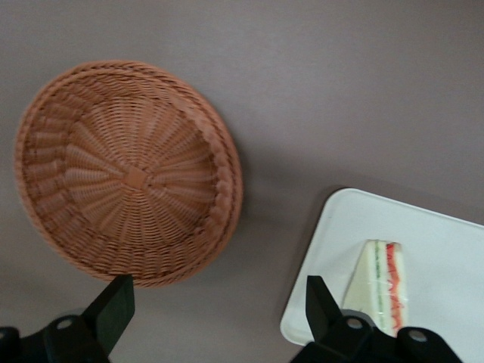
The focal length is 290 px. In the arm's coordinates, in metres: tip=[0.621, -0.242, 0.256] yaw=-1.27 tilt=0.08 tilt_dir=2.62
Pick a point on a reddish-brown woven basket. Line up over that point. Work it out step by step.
Reddish-brown woven basket: at (128, 166)
Going straight down, the gripper lands at: (242, 193)
Gap right in the picture ~ -0.157 m
Gap up in the picture ~ 0.027 m
Picture right, in the arm's axes = (cos(yaw), sin(yaw)) = (cos(-1.27), sin(-1.27)) = (0.296, -0.955)
Picture up, in the arm's axes = (-sin(yaw), cos(yaw)) = (0.955, 0.296)
Move = gap right * picture right + gap up * picture up = -0.157 * (0.296, -0.955) + 0.027 * (0.955, 0.296) = (-0.021, 0.158) m
New position = tip + move = (0.621, -0.242) + (-0.021, 0.158) = (0.600, -0.084) m
Distance to move = sqrt((-0.021)**2 + 0.158**2) = 0.159 m
Lined up to begin with (within 0.02 m)? 0.159 >= 0.02, so no
